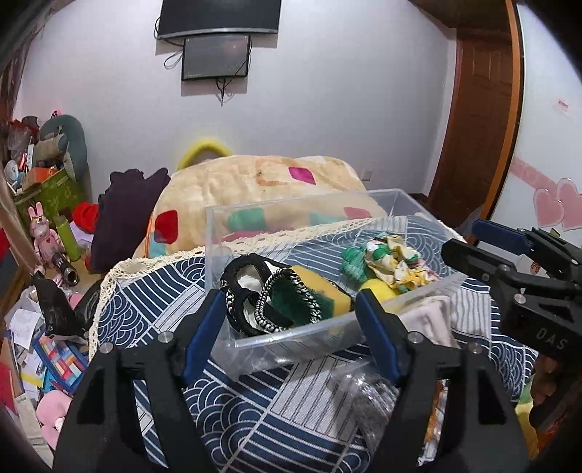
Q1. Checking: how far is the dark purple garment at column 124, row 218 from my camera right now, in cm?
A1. ~49.8cm.

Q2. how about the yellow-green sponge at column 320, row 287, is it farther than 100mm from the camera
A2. Yep.

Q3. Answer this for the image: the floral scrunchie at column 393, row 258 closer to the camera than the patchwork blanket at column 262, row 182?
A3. Yep.

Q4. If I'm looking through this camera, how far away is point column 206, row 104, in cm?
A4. ~114.0cm.

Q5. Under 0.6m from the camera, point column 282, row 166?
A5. Nope.

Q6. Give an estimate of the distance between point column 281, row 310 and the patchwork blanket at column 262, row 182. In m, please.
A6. ~0.522m.

